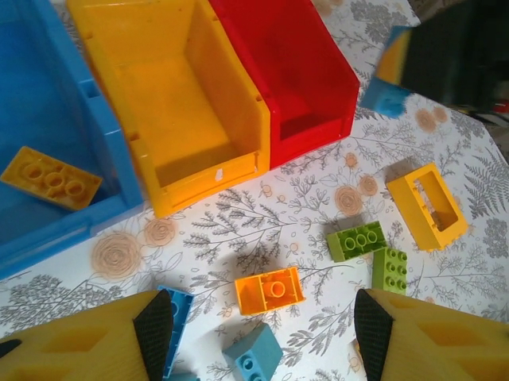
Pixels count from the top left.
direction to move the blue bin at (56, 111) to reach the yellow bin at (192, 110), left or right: right
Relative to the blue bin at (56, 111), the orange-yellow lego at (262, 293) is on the right in the image.
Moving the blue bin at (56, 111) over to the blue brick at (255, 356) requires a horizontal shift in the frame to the right.
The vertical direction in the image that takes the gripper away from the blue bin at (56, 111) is down.
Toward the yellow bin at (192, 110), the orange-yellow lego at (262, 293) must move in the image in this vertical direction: up.
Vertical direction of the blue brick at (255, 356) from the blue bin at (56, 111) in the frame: down
